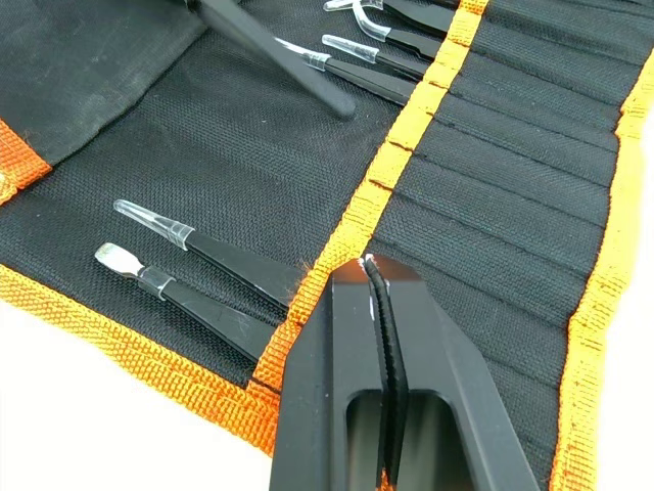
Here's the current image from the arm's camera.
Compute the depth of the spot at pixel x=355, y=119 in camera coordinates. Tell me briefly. 0.144 m.
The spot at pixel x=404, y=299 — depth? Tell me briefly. Roughly 0.073 m from the viewpoint.
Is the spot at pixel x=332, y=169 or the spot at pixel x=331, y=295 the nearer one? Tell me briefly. The spot at pixel x=331, y=295, it seems.
